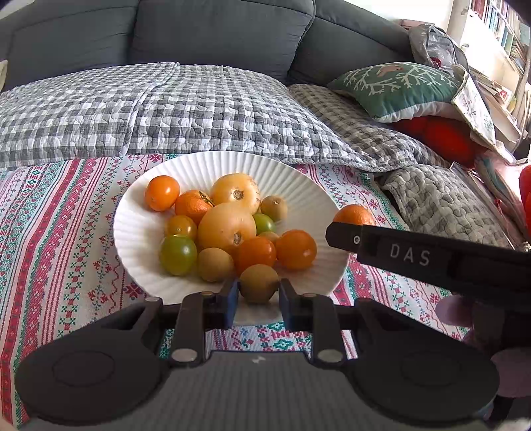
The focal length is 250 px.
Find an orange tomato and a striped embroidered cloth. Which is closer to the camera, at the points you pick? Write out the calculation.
Orange tomato: pixel (295, 246), depth ≈ 19.1 cm
Striped embroidered cloth: pixel (63, 277), depth ≈ 16.8 cm
Compare the depths: 16.8 < 19.1
Closer: striped embroidered cloth
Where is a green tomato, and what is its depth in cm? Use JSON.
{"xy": [178, 255], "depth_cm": 16.7}
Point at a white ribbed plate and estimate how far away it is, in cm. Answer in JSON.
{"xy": [139, 228], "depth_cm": 19.7}
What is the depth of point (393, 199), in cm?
36.2
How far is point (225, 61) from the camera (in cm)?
65.4
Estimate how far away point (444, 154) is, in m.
0.449
